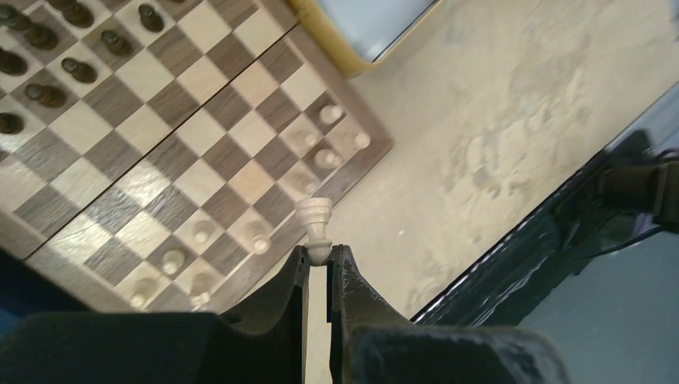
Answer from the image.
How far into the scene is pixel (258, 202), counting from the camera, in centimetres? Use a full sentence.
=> The distance between the lens and pixel (258, 202) is 30.8 centimetres.
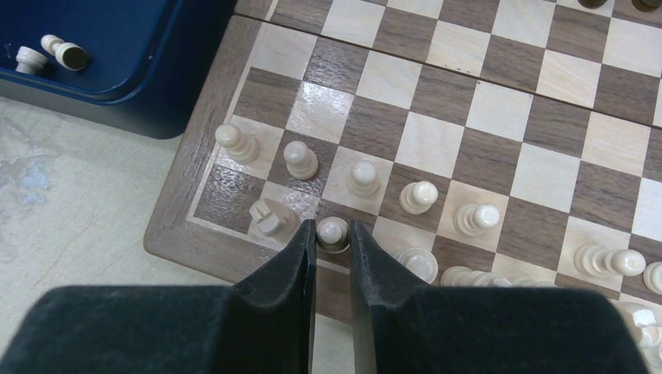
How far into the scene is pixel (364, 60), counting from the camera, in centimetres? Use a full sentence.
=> The distance between the lens and pixel (364, 60) is 18.8 centimetres.
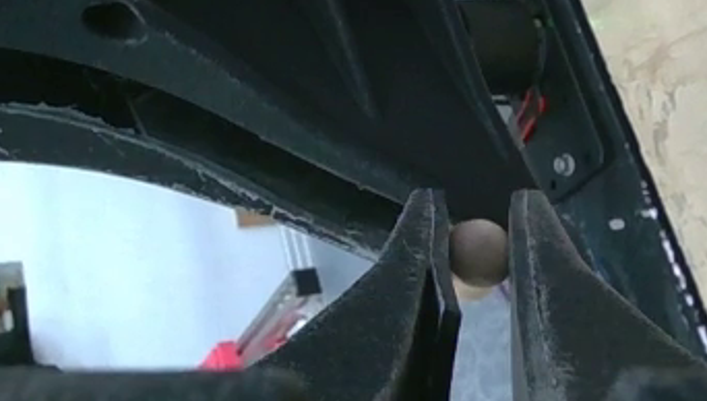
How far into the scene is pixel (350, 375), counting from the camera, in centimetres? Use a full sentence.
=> The distance between the lens and pixel (350, 375) is 7.7 centimetres.
